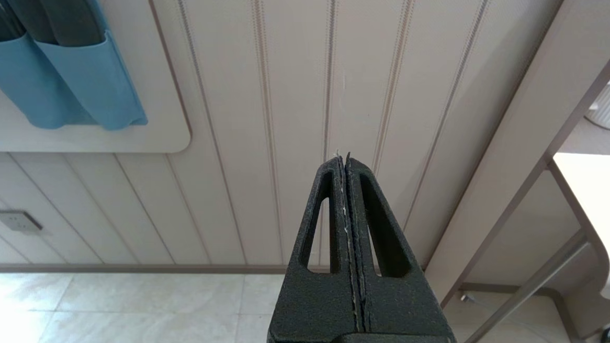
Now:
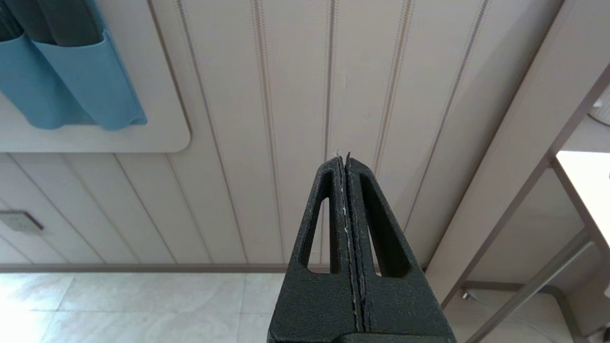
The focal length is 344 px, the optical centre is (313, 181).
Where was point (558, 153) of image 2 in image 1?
[555, 155]
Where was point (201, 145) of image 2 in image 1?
[201, 145]
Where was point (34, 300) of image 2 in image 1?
[32, 300]
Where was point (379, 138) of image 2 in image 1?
[377, 139]
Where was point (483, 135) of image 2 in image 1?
[481, 137]
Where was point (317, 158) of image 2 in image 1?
[317, 158]
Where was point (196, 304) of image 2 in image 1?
[195, 305]
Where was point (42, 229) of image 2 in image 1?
[40, 229]
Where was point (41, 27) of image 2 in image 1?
[43, 28]
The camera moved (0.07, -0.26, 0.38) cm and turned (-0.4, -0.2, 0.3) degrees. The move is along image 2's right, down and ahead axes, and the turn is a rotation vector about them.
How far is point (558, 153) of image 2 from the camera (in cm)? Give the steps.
Match in image 1: (555, 155)
Lens distortion: small
Without the rotation = (555, 155) rotated by (0.4, 0.2, -0.3) degrees = (557, 151)
Disparity in y = 151 − 153 = -2 px, too small to triangulate
Depth by eye ≈ 51.4 cm
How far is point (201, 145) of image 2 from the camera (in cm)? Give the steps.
Match in image 1: (201, 145)
Lens distortion: small
Without the rotation = (201, 145) rotated by (0.4, 0.2, -0.3) degrees = (202, 143)
Disparity in y = 143 − 145 = -2 px, too small to triangulate
Depth by eye ≈ 74.3 cm
